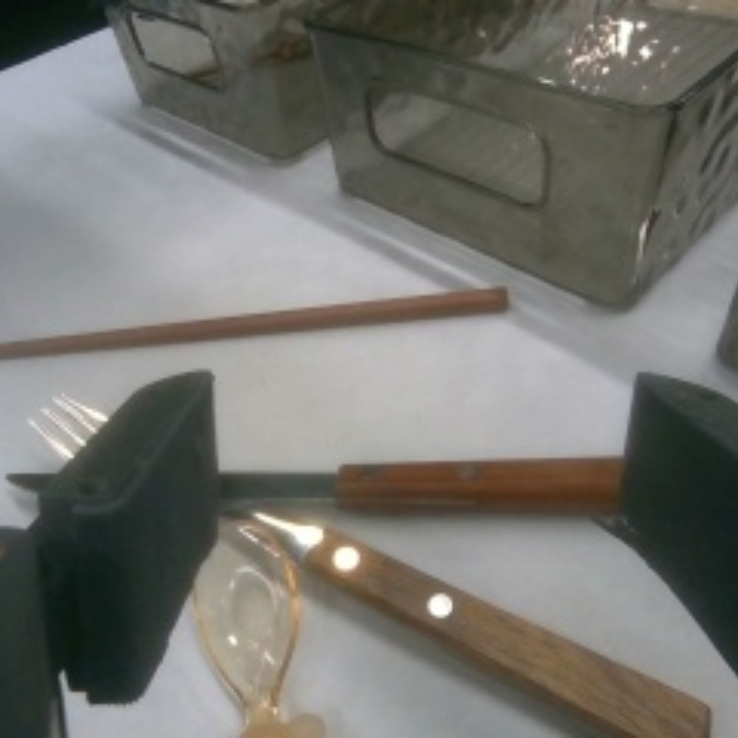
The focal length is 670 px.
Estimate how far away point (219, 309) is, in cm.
26.9
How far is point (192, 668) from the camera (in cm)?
17.3
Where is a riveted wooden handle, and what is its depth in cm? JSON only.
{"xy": [628, 705], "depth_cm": 14.3}
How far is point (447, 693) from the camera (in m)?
0.16
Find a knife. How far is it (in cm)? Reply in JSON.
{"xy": [530, 484], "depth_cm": 18.1}
